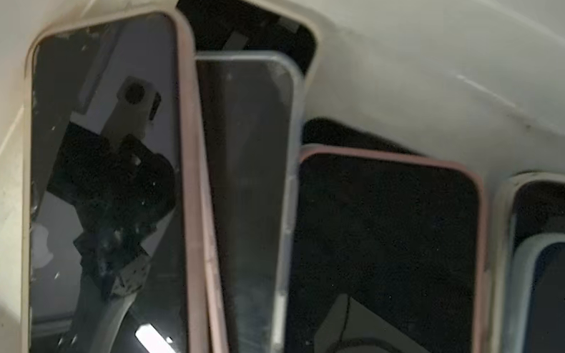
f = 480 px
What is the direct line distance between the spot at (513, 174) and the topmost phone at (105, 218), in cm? 18.0cm
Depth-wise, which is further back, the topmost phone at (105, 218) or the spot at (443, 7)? The spot at (443, 7)
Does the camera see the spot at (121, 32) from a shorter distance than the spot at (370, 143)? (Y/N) Y
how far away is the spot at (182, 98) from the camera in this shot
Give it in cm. 20.2cm
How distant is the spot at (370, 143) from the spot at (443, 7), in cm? 6.2cm
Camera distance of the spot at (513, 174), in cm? 25.2cm
